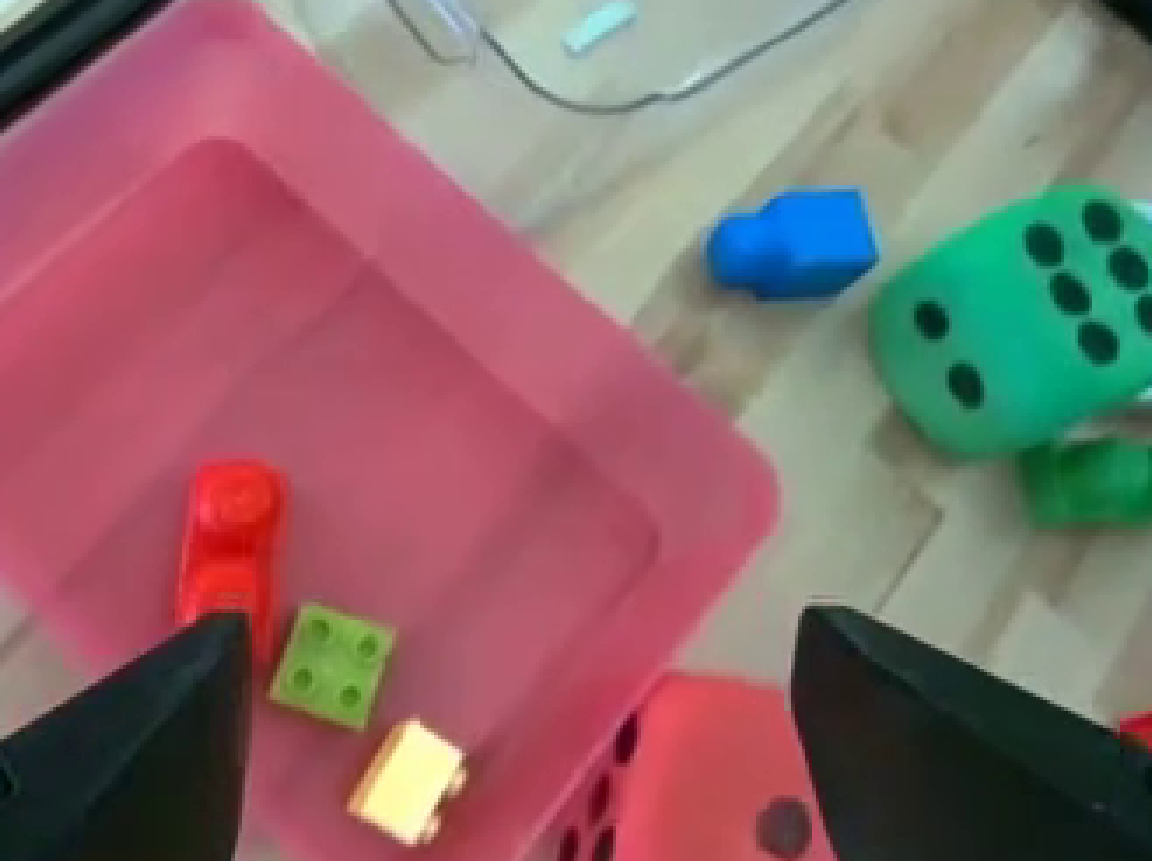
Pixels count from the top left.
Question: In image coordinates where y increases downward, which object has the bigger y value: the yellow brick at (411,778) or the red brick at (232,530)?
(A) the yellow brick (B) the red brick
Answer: (A)

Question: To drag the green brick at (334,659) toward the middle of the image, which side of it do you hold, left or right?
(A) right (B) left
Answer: (A)

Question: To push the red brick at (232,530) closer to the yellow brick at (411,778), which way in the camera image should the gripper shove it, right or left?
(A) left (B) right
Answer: (B)

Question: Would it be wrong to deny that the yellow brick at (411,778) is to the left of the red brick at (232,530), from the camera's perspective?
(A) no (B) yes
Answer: (A)

